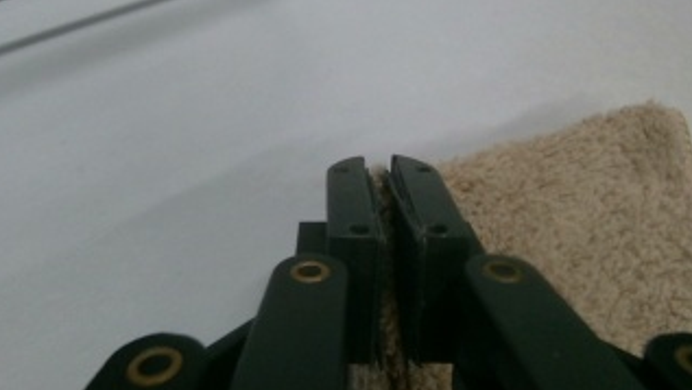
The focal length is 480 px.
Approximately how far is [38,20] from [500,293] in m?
0.15

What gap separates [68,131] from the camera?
0.411 feet

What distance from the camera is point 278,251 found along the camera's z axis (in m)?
0.12

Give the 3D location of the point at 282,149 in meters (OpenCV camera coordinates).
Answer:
(-0.019, -0.013, 0.137)

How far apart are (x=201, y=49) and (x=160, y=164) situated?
42 mm

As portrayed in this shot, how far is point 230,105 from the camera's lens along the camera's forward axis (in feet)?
0.46

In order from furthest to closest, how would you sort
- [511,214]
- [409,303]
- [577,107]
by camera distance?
[577,107], [511,214], [409,303]

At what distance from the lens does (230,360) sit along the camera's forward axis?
6.6 centimetres

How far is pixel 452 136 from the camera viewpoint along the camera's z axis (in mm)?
152

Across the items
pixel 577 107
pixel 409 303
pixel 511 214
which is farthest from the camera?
pixel 577 107

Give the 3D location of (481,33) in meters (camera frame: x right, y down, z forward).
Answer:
(0.050, -0.060, 0.174)

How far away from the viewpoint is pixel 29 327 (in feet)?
0.35

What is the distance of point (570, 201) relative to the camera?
135 mm

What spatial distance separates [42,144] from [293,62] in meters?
0.08

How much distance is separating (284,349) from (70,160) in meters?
0.10

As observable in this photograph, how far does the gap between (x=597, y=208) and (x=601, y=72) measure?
0.07 meters

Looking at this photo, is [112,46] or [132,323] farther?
[112,46]

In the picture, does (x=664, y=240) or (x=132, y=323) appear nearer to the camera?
(x=132, y=323)

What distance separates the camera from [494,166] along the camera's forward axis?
136 mm

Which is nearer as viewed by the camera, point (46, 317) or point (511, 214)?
point (46, 317)

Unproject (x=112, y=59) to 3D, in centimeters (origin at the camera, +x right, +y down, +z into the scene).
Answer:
(-7.0, -4.0, 13.7)

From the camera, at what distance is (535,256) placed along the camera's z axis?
0.12m
